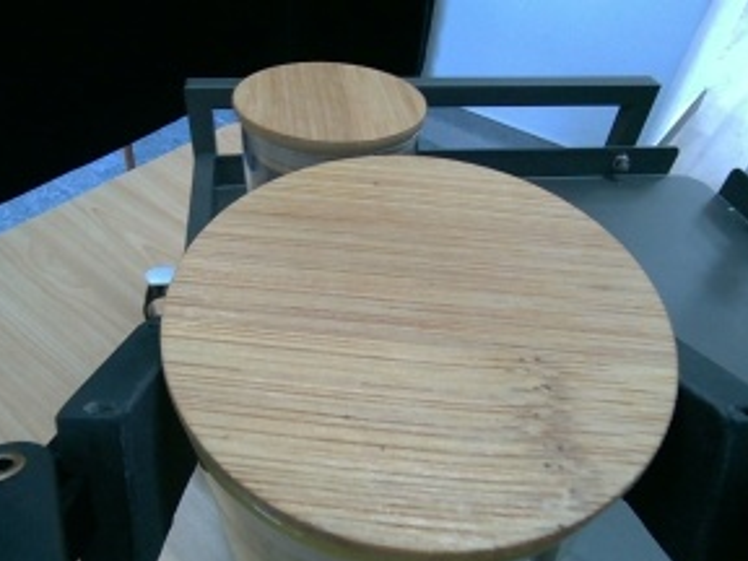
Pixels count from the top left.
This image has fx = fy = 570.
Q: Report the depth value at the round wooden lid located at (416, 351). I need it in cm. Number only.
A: 6.0
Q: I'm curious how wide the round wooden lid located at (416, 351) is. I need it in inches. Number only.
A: 2.1
